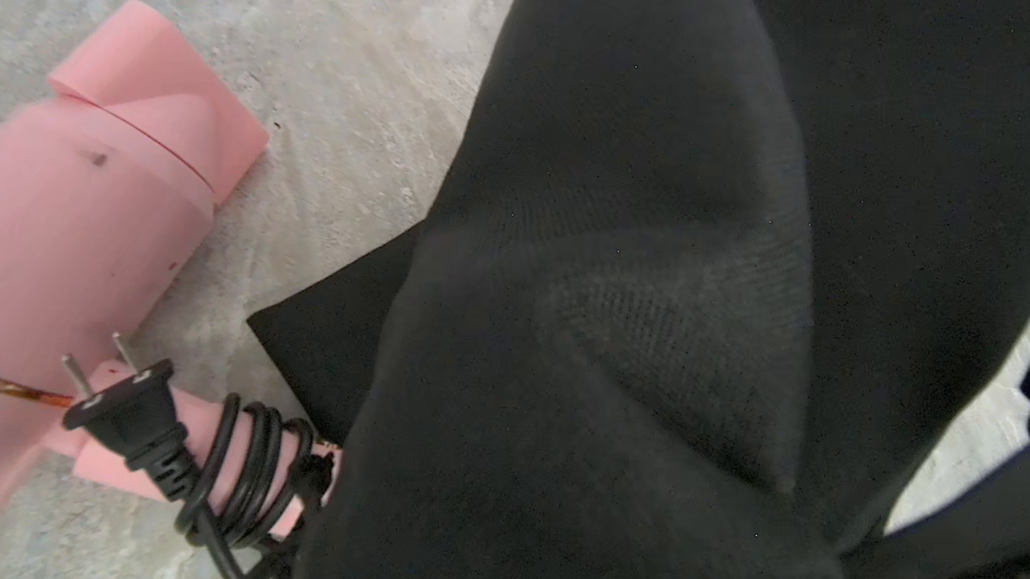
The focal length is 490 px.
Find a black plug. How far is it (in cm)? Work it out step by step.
Location: (128, 416)
Edges: (112, 385), (171, 501)
Apparent span = sqrt((171 - 112)^2 + (501 - 385)^2) = 130 px
Physical span: about 4.0 cm
Depth = focal length * physical span / apparent span = 490 * 4.0 / 130 = 15.1 cm
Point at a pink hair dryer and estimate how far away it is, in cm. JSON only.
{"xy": [35, 258], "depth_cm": 14.6}
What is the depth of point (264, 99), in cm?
24.1
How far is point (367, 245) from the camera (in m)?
0.25
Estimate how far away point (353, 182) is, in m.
0.25
